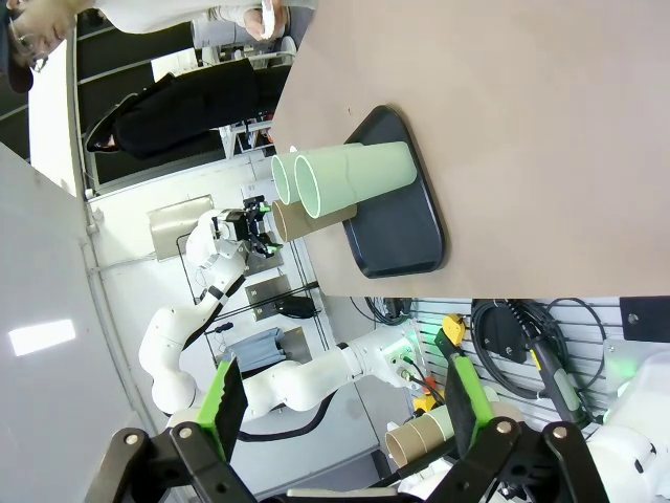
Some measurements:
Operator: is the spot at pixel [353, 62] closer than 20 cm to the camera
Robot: no
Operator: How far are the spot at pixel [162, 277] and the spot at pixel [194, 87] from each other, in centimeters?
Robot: roughly 236.5 cm
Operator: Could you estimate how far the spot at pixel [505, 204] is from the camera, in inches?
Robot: roughly 15.5 in
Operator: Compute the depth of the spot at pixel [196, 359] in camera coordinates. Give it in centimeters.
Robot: roughly 383.4 cm
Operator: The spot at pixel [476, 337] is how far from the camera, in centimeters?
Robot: roughly 72.4 cm
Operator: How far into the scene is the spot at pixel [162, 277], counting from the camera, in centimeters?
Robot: roughly 383.4 cm
